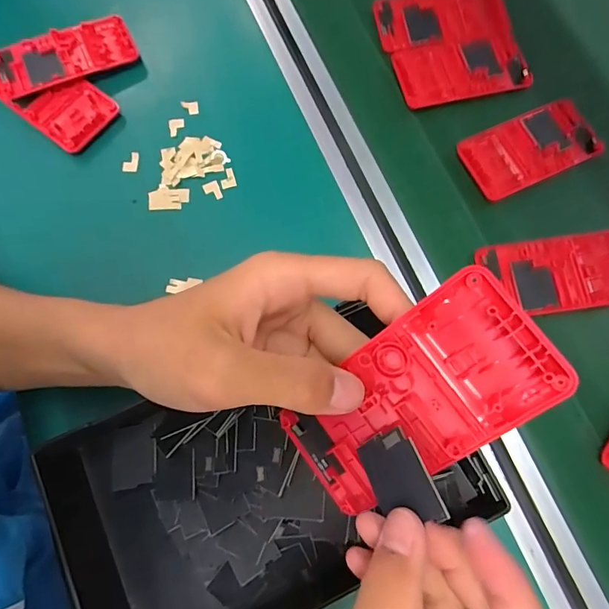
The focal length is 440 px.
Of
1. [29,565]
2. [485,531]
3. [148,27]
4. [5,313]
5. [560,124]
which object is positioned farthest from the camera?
[148,27]

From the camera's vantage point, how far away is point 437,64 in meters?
0.408

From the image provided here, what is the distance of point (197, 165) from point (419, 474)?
31.4 centimetres

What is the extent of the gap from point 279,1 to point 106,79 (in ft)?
0.579

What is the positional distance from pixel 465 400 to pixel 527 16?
69.5 centimetres

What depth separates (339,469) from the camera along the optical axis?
0.704 ft

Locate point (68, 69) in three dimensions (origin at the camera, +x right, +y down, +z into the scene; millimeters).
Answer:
(-210, -209, 400)

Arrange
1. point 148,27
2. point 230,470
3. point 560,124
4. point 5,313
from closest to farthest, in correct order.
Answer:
point 5,313, point 230,470, point 560,124, point 148,27

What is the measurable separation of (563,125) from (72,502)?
1.666 ft

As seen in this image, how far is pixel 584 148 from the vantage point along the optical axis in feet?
1.273

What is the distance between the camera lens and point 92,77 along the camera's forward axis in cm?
40.9

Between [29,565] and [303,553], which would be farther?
[29,565]

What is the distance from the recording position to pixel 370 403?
19.5cm

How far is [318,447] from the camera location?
21.7cm

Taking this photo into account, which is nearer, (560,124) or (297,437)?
(297,437)

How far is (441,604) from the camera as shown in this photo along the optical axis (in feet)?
0.604

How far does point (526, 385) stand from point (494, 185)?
24.5cm

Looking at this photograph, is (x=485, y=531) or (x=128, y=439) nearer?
(x=485, y=531)

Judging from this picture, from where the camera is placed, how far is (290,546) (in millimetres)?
289

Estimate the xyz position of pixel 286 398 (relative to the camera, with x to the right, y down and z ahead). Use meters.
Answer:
(-0.007, 0.038, 0.180)

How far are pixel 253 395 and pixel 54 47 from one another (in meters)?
0.408

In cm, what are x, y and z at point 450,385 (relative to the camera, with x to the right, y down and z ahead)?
(6.2, 3.4, 18.6)

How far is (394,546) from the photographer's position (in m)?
0.170
